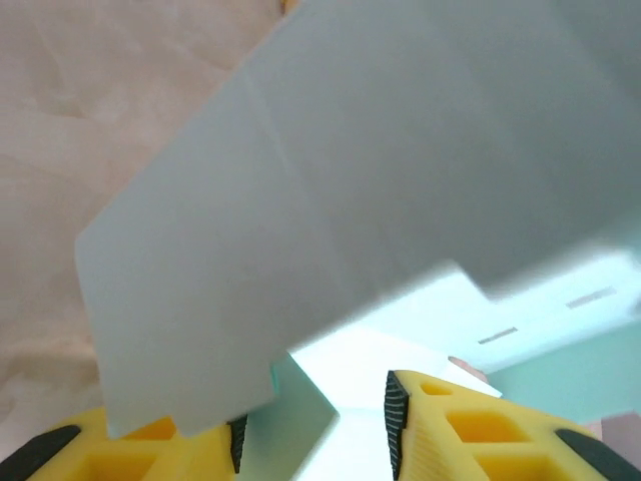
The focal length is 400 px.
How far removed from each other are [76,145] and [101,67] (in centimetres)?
2.7

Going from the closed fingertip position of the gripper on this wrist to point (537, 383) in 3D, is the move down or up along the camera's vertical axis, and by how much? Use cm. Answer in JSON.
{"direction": "down", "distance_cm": 5.3}

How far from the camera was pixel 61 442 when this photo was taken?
0.058m

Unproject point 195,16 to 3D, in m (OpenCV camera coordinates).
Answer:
(-0.044, -0.084, 0.145)

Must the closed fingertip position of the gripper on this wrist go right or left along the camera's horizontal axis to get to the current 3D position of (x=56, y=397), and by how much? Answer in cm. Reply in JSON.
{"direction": "left", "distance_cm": 7.3}

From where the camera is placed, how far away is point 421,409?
0.229ft

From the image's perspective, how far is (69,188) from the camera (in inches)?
4.49

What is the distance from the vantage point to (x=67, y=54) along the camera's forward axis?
0.379ft

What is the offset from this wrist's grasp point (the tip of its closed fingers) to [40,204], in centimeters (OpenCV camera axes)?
(-7.7, -4.5, 1.5)

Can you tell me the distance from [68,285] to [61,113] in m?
0.050

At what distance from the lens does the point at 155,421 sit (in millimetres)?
69

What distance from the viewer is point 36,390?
106 millimetres

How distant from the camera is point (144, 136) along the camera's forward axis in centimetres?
13.0

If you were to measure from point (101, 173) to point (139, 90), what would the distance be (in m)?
0.032

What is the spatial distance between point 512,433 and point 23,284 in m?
0.121

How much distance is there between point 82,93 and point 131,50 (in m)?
0.023

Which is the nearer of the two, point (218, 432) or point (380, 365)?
point (218, 432)

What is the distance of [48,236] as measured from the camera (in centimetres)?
11.0

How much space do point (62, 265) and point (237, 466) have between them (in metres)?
0.075

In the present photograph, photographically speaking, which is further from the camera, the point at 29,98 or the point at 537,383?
the point at 537,383

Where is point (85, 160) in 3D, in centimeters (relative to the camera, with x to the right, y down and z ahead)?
(-6.8, -2.5, 11.7)

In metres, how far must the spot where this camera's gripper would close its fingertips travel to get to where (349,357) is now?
0.085

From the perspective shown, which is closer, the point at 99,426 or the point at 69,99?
the point at 99,426

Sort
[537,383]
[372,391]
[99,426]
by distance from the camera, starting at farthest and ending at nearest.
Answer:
1. [537,383]
2. [372,391]
3. [99,426]

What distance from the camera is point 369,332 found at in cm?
17.8

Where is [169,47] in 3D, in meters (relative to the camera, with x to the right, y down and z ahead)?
(-0.051, -0.069, 0.137)

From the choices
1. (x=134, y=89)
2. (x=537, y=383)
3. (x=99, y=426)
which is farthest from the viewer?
(x=537, y=383)
